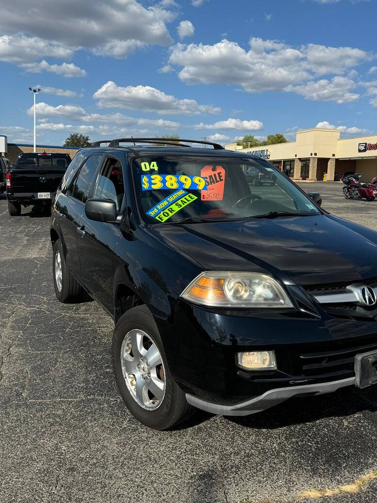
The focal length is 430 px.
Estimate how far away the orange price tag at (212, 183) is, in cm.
358.8
